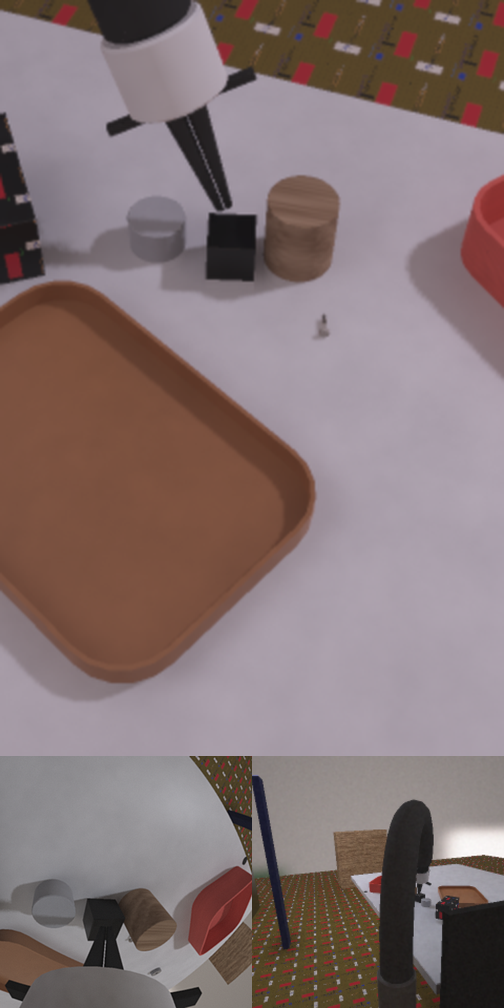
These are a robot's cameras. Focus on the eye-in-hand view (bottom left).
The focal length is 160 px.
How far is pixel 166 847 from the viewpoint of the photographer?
0.171m

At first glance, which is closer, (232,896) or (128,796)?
(128,796)

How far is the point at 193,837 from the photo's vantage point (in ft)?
0.587

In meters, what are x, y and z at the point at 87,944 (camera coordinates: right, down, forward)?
(-0.055, 0.091, 0.210)

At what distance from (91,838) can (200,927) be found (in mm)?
244

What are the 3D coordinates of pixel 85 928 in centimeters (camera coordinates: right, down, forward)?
(-4.4, 5.2, 16.4)

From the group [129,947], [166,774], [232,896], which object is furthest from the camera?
[129,947]

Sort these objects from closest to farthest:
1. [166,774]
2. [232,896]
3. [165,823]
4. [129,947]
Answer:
[166,774], [165,823], [232,896], [129,947]

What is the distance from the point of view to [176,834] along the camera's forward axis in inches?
6.58

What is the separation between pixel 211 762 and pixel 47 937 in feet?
4.560

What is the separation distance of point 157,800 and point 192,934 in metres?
0.281

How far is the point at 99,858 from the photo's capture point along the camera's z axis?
0.147m

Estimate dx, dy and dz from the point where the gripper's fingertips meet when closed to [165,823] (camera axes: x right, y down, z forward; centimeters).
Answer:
(6.0, -10.6, 1.3)

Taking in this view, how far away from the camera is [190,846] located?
185 millimetres

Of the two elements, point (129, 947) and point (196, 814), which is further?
point (129, 947)

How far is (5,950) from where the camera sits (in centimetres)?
15.6

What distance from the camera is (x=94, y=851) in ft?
0.466

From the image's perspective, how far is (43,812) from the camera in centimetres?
10.5

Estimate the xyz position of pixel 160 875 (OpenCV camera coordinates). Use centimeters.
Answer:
(4.4, -0.8, 19.0)

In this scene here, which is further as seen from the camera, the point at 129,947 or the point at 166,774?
the point at 129,947

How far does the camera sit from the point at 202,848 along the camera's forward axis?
195 millimetres

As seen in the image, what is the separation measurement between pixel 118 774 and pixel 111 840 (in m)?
0.062

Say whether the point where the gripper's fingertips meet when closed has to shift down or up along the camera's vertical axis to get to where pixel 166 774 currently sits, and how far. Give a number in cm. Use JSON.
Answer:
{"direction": "up", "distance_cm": 15.0}

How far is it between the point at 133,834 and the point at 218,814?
0.436 ft

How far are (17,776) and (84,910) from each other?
0.154 m

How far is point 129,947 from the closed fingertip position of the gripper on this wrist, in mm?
136
